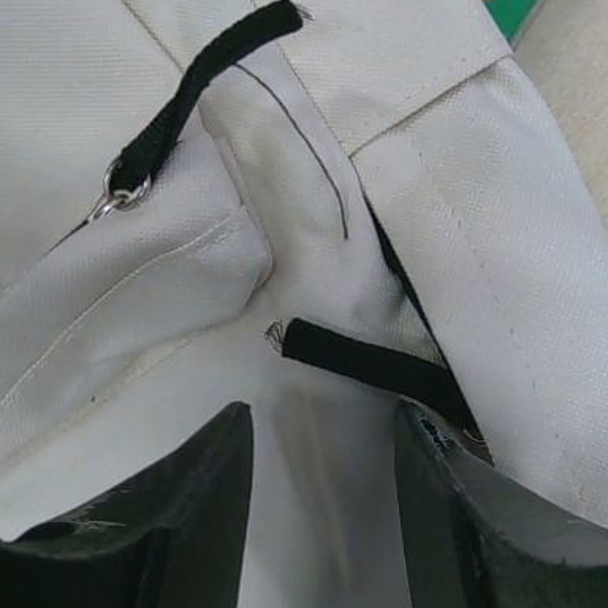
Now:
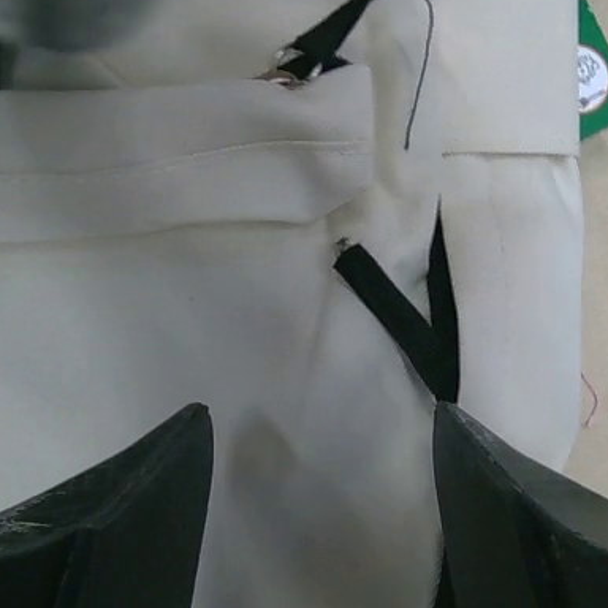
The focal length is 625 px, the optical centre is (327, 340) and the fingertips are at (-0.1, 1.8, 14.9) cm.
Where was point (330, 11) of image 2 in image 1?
[147, 123]
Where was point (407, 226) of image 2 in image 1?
[344, 259]
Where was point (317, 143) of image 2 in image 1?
[184, 247]
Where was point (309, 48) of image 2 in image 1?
[134, 161]
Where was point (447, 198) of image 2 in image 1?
[377, 200]
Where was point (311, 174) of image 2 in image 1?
[201, 274]
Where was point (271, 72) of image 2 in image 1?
[105, 197]
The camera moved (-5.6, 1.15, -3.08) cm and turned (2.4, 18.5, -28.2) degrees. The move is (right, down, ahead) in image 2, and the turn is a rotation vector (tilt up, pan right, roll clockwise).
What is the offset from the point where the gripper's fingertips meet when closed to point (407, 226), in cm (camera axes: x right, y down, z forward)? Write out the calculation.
In image 1: (344, 259)
Lens distortion: small
Without the rotation = (344, 259) rotated by (-2.4, -18.5, 28.2) degrees = (177, 251)
Parallax in x = 177 - 407 = -230 px
Pixels from centre = 177 - 327 = -150 px
Depth = (focal length × move right - pixels from centre × move ahead) / parallax = (625 × (-5.6) - (-150) × (-3.08)) / (-230) = (-3500 - 462) / (-230) = -3962 / (-230) = 17.2 cm
Right of the camera = (x - centre x) × depth / focal length = (407 - 327) × 17.2 / 625 = 2.2 cm
Down from the camera = (y - centre y) × depth / focal length = (226 - 340) × 17.2 / 625 = -3.1 cm
Offset = (right, down, depth) - fingertips = (2.2, -3.1, 17.2) - (-0.1, 1.8, 14.9) = (2.3, -4.9, 2.3) cm
Between the fingers? no
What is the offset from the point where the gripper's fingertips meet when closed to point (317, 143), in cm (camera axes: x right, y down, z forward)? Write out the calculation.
In image 1: (184, 247)
Lens distortion: small
Without the rotation = (184, 247) rotated by (-2.4, -18.5, 28.2) degrees = (23, 148)
Parallax in x = 23 - 317 = -294 px
Pixels from centre = 23 - 327 = -304 px
Depth = (focal length × move right - pixels from centre × move ahead) / parallax = (625 × (-5.6) - (-304) × (-3.08)) / (-294) = (-3500 - 936.32) / (-294) = -4436.32 / (-294) = 15.1 cm
Right of the camera = (x - centre x) × depth / focal length = (317 - 327) × 15.1 / 625 = -0.2 cm
Down from the camera = (y - centre y) × depth / focal length = (143 - 340) × 15.1 / 625 = -4.8 cm
Offset = (right, down, depth) - fingertips = (-0.2, -4.8, 15.1) - (-0.1, 1.8, 14.9) = (-0.1, -6.6, 0.2) cm
Between the fingers? no
